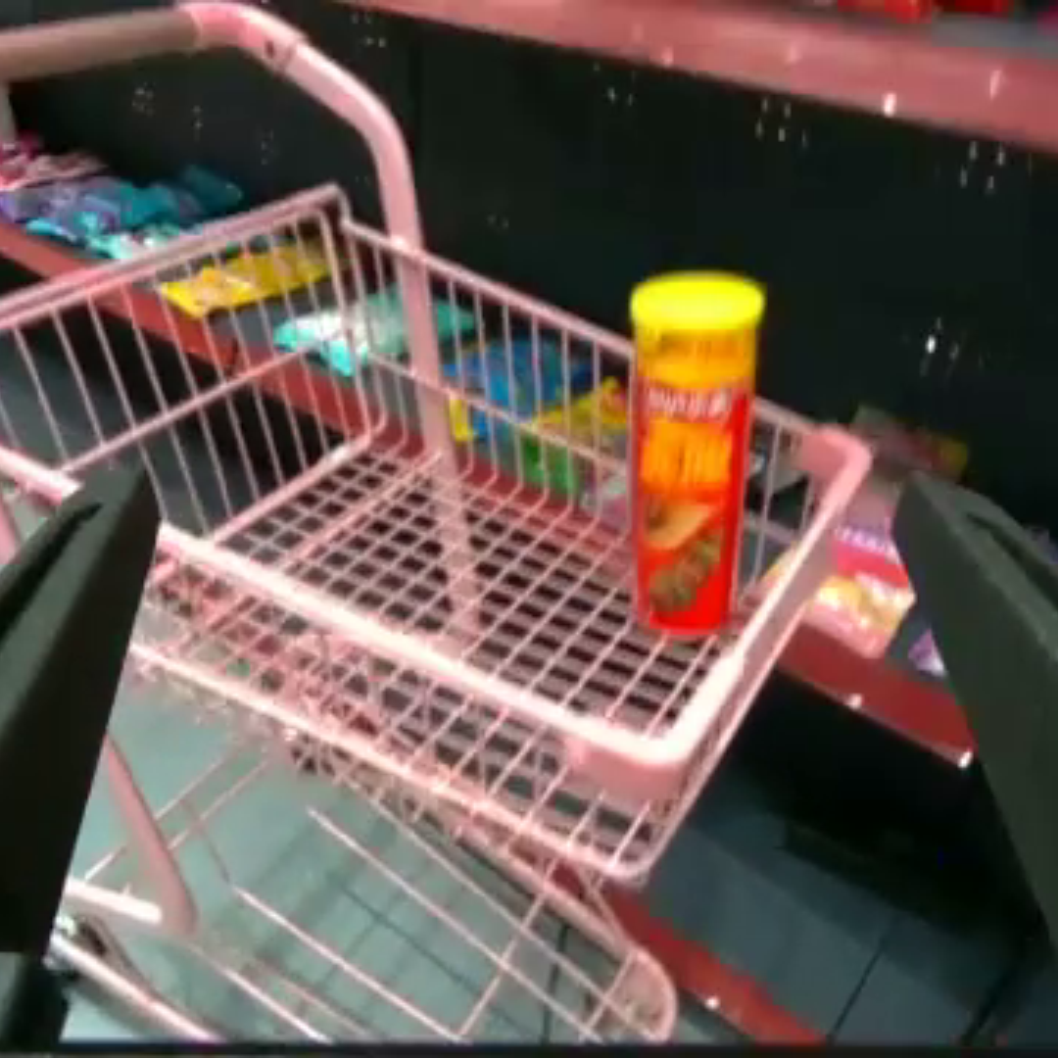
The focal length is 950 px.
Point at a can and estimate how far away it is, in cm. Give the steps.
Location: (689, 456)
Edges: (633, 454), (747, 454)
Size in pixels = 747 - 633 = 114 px
Physical size ≈ 6.1 cm
Distance from the camera = focal length * physical size / size in pixels = 950 * 6.1 / 114 = 50.8 cm
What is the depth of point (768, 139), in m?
0.889
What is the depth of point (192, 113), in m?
1.387
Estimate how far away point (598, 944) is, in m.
0.998
